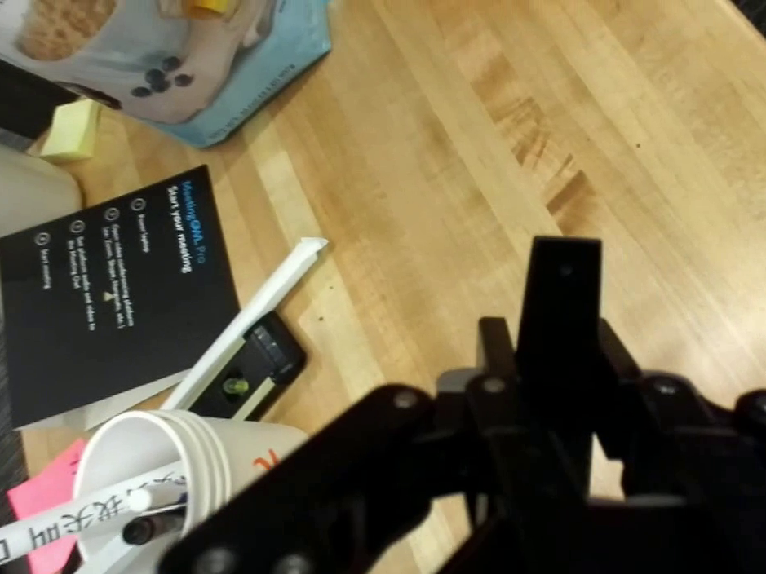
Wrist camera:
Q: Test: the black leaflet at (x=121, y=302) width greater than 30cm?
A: No
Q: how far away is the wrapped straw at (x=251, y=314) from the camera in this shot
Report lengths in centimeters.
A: 39.1cm
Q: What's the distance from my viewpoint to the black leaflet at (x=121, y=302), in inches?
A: 17.1in
